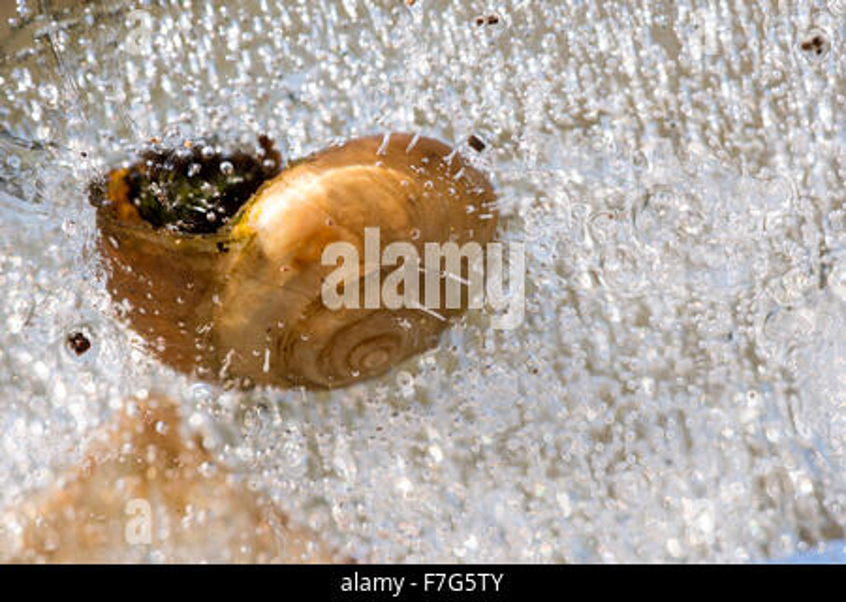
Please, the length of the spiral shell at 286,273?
0.6 inches

